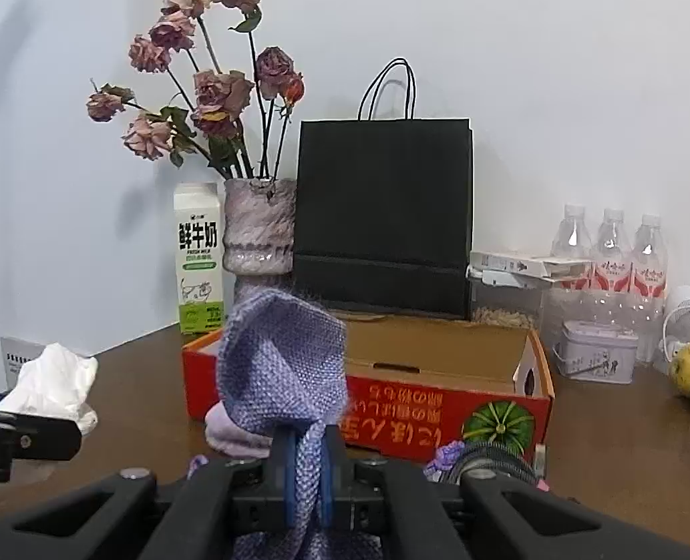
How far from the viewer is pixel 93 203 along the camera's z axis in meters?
0.991

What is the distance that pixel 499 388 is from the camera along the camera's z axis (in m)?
0.556

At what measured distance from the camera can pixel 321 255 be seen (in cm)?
72.1

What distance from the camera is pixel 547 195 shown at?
70.8 cm

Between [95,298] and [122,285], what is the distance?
97 mm

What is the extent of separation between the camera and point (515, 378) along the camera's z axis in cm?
57.0

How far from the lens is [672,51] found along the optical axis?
597 mm

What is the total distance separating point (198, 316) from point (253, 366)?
0.638 metres

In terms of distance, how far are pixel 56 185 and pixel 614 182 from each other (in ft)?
3.774

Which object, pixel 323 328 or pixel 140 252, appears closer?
pixel 323 328

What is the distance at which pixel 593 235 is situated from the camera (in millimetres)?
688

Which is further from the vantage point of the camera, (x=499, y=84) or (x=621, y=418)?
(x=499, y=84)

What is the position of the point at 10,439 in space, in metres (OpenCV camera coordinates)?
(-0.107, 0.050, 0.127)

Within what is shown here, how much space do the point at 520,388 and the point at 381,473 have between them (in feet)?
1.582

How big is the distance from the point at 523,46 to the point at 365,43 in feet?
0.841

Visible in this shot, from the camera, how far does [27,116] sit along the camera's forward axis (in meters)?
1.033

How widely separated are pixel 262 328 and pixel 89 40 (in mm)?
1126

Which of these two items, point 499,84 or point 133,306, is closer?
point 499,84

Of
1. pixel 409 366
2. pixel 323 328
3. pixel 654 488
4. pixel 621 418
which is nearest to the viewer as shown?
pixel 323 328

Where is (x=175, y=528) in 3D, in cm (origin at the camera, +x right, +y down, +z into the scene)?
(-2.5, 3.7, 6.5)

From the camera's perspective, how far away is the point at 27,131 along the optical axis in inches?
40.88

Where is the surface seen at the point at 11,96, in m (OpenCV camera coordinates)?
(-0.874, -0.517, 1.045)

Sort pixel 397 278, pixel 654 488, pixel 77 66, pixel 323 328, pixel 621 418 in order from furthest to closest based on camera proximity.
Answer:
1. pixel 77 66
2. pixel 397 278
3. pixel 621 418
4. pixel 654 488
5. pixel 323 328
